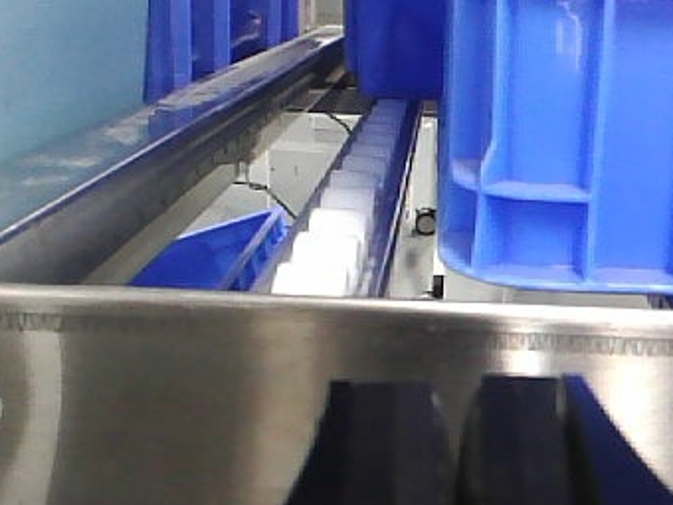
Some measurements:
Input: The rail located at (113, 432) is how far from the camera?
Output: About 8.0 inches.
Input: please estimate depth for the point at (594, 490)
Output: About 3.5 inches.
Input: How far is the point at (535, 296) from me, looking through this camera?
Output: About 10.9 inches.
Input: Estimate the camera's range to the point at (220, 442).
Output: About 7.9 inches.
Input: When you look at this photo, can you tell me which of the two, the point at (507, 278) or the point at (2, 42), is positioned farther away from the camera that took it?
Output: The point at (2, 42).
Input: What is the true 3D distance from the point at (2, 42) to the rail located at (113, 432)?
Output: About 7.7 inches.
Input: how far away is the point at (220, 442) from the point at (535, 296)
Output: About 4.4 inches.
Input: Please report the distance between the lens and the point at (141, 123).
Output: About 16.4 inches.
